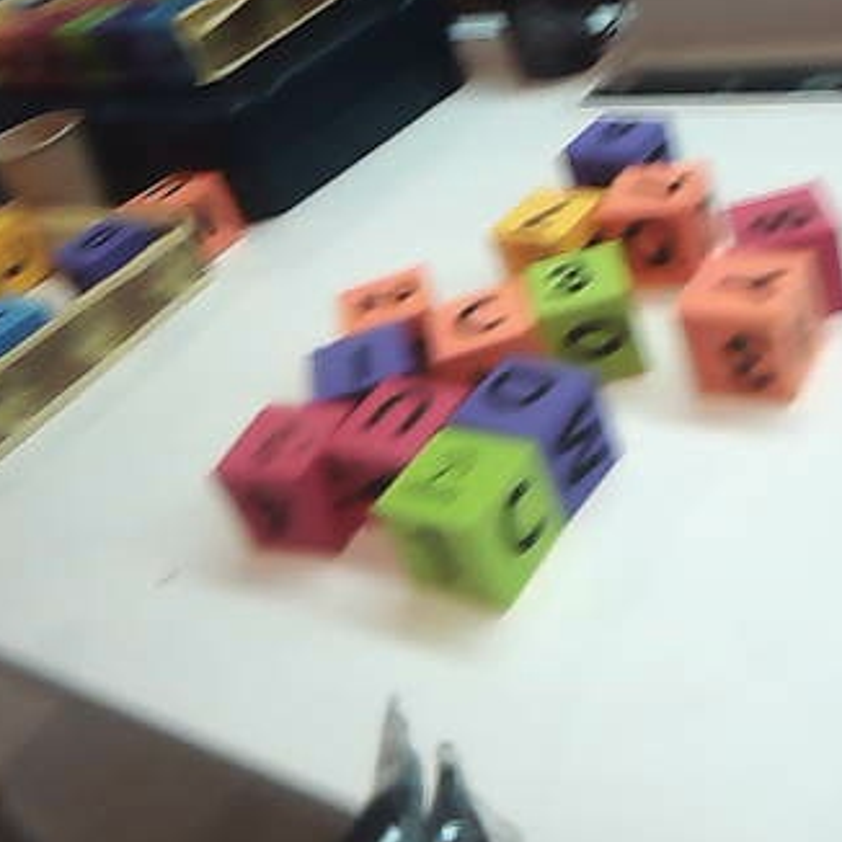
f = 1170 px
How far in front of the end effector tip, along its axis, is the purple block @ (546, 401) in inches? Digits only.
13.9

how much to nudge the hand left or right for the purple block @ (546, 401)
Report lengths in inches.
right 0.3

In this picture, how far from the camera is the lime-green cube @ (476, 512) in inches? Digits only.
18.1

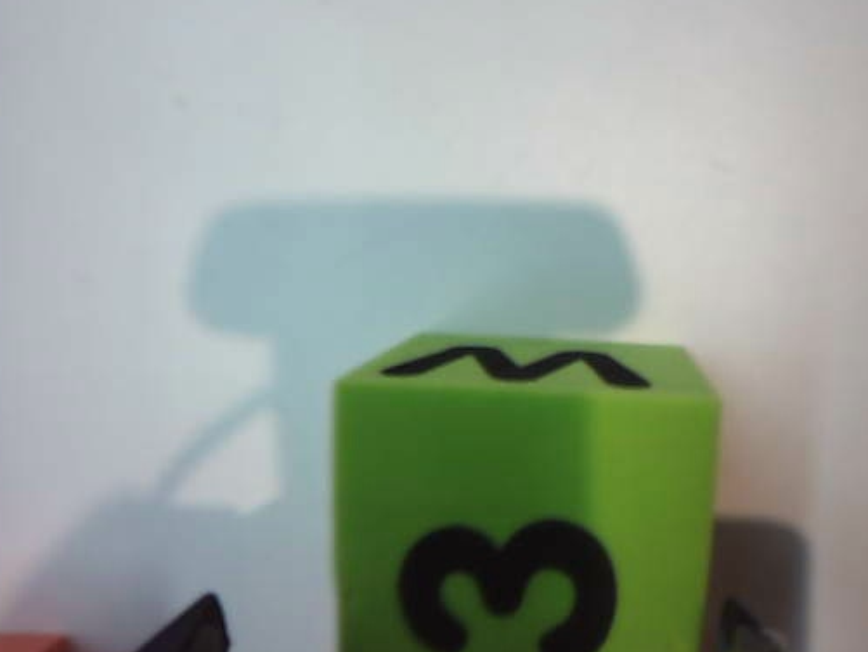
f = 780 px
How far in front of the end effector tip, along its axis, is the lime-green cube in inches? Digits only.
0.6

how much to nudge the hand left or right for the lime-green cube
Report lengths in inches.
right 0.3

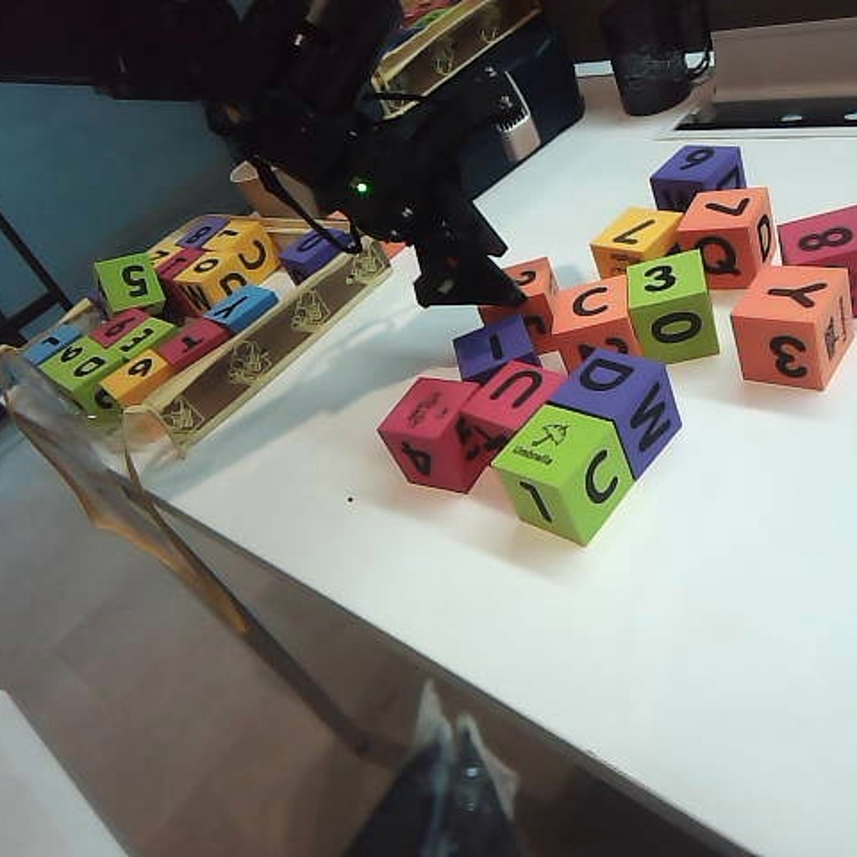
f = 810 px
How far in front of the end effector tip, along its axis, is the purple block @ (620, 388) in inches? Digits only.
13.4

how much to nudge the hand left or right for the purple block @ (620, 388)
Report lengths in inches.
right 2.2

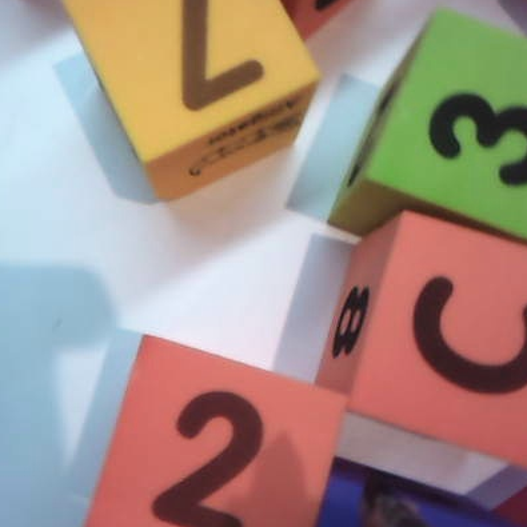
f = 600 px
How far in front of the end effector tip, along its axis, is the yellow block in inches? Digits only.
3.7

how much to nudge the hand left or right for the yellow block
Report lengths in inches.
right 0.4

